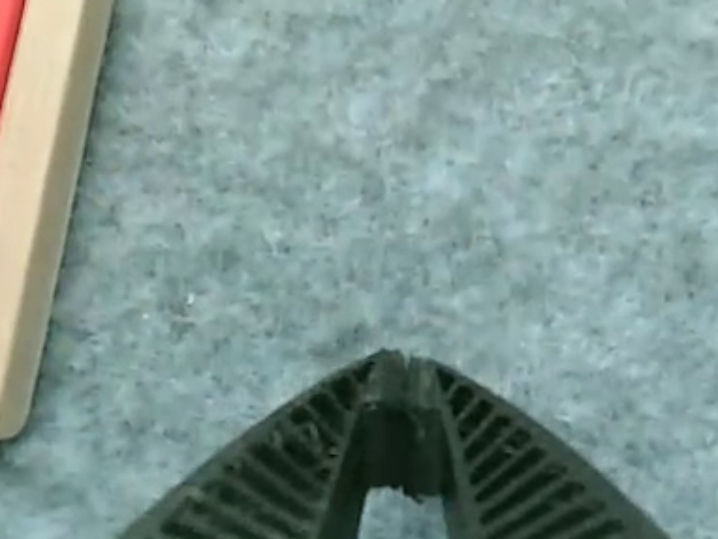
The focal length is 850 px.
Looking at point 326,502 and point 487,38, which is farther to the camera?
point 487,38

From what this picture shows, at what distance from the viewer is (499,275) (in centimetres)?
13.3

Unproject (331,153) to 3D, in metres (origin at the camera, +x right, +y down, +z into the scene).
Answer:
(-0.005, -0.019, 0.141)

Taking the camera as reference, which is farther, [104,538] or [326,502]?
[104,538]

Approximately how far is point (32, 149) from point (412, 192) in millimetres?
60

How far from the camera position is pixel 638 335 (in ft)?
0.424

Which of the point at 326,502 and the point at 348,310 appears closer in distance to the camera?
the point at 326,502

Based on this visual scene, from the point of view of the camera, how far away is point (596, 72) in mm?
134

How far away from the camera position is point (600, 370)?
0.426 feet

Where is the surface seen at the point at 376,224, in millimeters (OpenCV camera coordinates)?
(3, -7, 138)

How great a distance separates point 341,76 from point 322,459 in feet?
0.216

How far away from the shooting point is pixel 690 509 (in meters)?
0.126

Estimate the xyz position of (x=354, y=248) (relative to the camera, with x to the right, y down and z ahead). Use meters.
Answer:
(-0.001, -0.003, 0.139)

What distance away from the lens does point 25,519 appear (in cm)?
14.5

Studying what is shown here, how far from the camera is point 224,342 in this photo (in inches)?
5.56

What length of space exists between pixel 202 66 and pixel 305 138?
22 millimetres

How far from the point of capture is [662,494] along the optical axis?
0.416 feet

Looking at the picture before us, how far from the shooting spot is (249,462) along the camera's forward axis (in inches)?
4.07

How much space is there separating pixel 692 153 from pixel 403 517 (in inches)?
2.89
